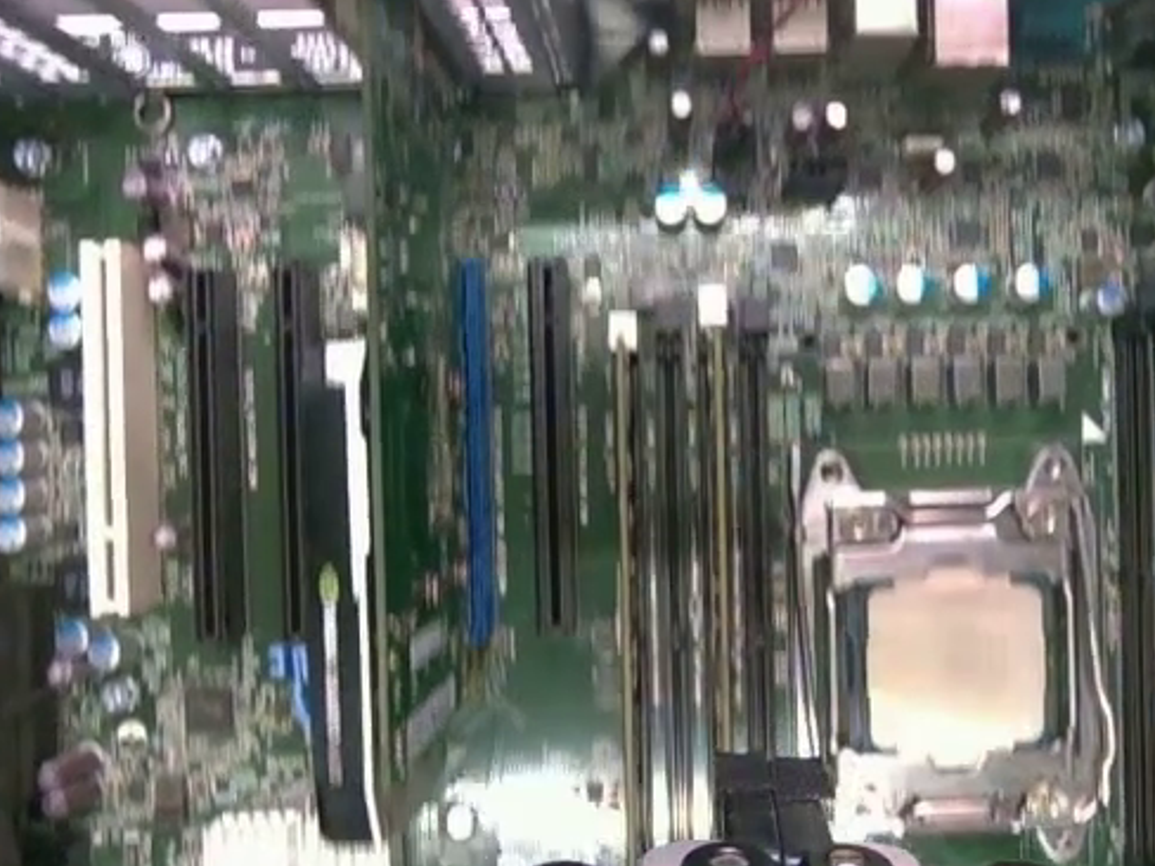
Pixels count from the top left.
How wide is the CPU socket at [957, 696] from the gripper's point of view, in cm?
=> I'd estimate 7.2cm.
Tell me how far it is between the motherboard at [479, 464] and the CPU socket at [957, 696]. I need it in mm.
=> The distance is about 127mm.
